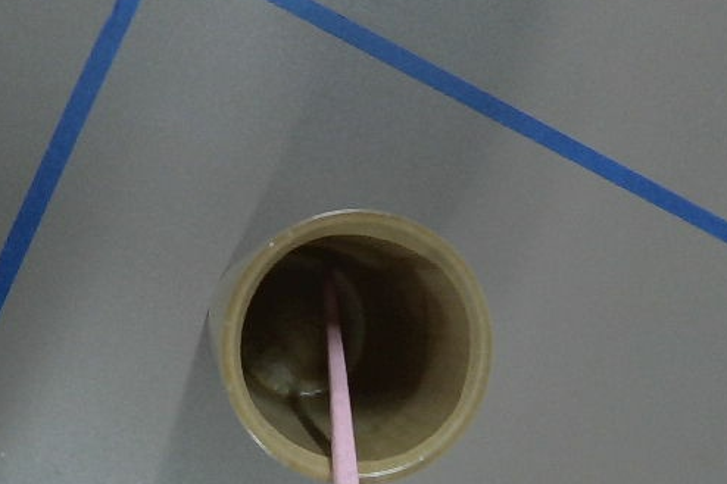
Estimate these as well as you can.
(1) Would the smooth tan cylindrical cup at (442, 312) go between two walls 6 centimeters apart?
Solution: No.
